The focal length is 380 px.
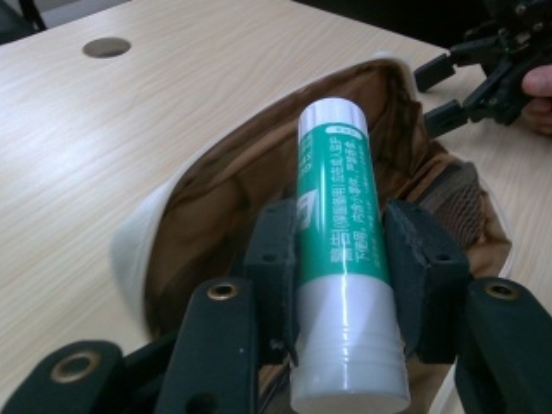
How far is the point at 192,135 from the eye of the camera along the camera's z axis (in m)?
0.331

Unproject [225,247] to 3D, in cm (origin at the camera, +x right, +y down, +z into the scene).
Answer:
(-2.3, 1.9, 17.4)

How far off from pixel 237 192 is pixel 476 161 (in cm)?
25.0

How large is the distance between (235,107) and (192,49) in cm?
12.7

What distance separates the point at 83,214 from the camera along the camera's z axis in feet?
0.892

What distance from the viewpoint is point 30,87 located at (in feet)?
1.234

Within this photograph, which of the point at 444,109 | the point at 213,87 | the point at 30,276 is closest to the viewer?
the point at 30,276

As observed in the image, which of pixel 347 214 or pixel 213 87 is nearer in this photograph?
pixel 347 214

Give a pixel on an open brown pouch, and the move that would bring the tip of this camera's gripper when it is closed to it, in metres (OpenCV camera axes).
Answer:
[225, 185], offset (-0.039, -0.016, 0.043)

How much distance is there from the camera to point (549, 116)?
32.2cm

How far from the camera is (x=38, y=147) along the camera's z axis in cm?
31.9

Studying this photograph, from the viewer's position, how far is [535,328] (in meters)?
0.058

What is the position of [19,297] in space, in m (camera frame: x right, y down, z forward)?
(-0.149, 0.053, 0.230)

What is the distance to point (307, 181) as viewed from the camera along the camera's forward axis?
0.409 ft

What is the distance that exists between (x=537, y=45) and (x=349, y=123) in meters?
0.238

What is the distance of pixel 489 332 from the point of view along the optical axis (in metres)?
0.060

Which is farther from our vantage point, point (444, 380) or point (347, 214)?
point (444, 380)

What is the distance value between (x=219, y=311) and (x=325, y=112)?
10.7cm
